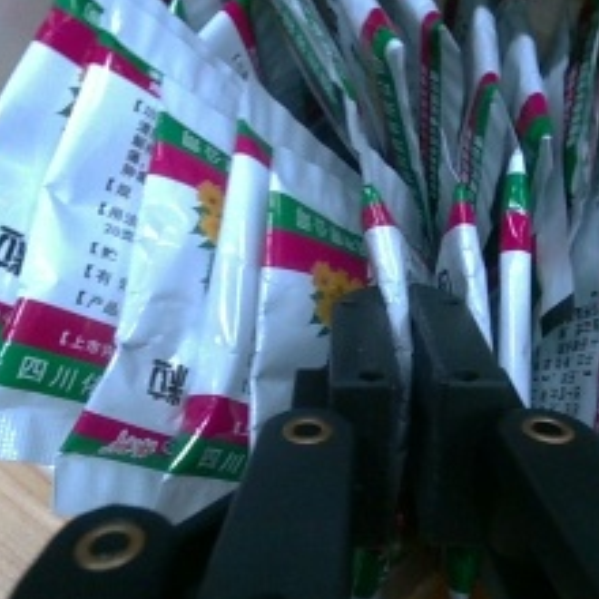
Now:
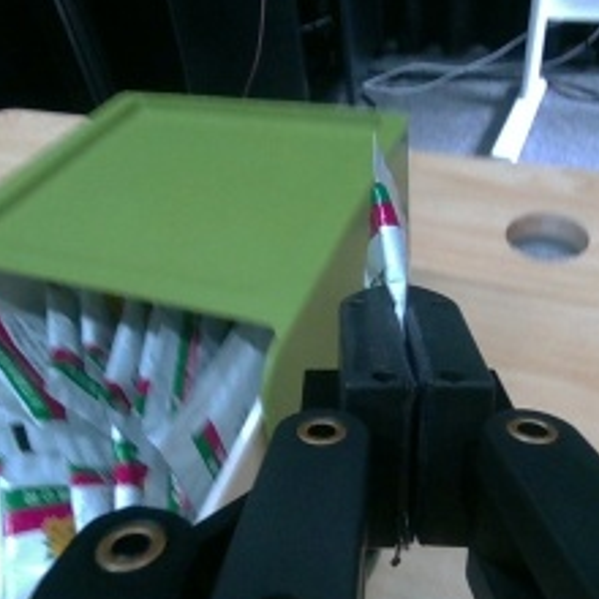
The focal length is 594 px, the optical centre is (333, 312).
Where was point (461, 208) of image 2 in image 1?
out of view
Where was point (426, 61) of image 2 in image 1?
out of view
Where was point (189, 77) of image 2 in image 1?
out of view
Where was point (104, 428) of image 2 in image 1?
[441, 147]
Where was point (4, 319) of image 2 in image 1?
out of view
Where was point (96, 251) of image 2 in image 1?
out of view
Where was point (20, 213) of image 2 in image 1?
out of view
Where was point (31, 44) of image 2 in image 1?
out of view
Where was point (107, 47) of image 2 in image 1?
out of view
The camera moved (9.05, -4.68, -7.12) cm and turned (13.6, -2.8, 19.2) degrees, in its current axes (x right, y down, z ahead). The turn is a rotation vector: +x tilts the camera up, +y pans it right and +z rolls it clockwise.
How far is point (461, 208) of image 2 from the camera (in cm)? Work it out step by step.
In image 1: out of view, so can't triangulate
Estimated depth ≈ 40.8 cm
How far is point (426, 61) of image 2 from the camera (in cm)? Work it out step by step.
In image 1: out of view, so can't triangulate
Estimated depth ≈ 207.5 cm
